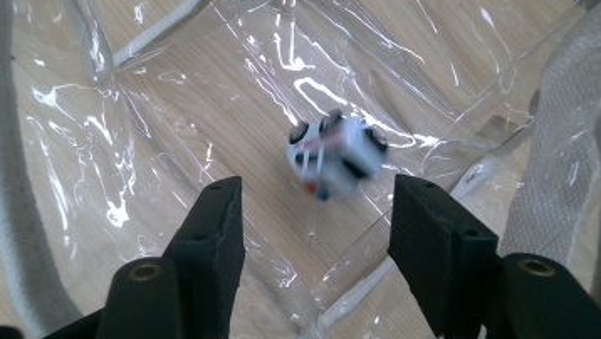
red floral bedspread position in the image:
not visible
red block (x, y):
not in frame
the point at (118, 57) depth value:
258 millimeters
the small white toy car depth from viewpoint:
222 millimeters
